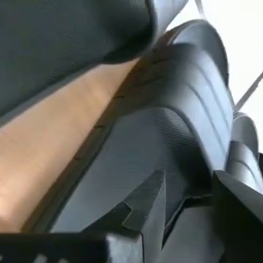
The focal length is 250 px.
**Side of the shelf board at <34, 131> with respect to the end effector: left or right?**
left

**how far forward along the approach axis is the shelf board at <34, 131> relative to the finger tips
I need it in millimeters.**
~35 mm

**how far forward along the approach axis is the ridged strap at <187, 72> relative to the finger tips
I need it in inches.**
~2.8 in

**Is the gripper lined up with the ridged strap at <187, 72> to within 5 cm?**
yes

